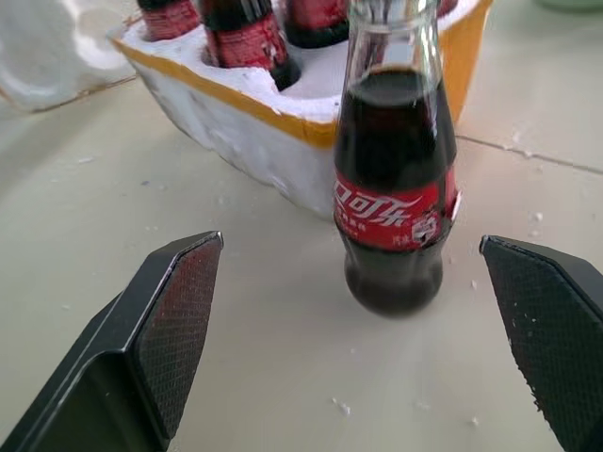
**Looking at this photo, what's the depth of the spot at pixel column 437, row 156?**
142 mm

**Estimate the true distance between the spot at pixel column 569, row 426 and the bottle at column 396, row 202.**
93 mm

